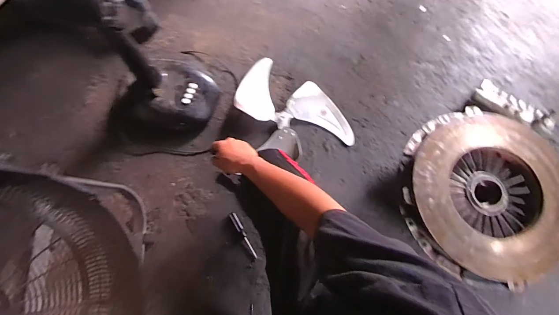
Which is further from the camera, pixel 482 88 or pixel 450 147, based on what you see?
pixel 482 88

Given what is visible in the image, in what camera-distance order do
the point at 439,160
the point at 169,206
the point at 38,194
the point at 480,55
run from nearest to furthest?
the point at 38,194, the point at 439,160, the point at 169,206, the point at 480,55

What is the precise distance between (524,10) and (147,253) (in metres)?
1.498

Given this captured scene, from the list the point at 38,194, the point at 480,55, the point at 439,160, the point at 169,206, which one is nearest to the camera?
the point at 38,194

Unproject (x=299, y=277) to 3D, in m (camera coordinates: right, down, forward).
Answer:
(0.036, 0.212, 0.511)

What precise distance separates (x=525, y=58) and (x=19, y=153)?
65.49 inches

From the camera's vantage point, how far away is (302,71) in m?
0.980

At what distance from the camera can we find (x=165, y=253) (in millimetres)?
818

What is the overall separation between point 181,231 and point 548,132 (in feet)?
3.808

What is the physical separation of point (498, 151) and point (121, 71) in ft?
3.747

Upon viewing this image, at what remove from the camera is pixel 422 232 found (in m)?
0.739

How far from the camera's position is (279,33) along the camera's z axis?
100.7cm

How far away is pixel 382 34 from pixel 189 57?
0.673 metres

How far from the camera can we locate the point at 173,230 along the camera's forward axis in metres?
0.836

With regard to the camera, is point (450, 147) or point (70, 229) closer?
point (70, 229)

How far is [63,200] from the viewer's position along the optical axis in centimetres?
63.6

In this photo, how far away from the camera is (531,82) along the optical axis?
0.966 metres

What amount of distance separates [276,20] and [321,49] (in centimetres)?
19.2

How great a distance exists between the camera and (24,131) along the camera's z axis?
87.3cm

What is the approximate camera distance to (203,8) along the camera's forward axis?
1022mm

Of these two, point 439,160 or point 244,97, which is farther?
point 244,97

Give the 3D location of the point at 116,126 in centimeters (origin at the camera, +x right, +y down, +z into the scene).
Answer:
(-50.2, -9.4, 88.8)

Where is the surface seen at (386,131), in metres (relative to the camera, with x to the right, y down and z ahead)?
(0.344, -0.083, 0.924)
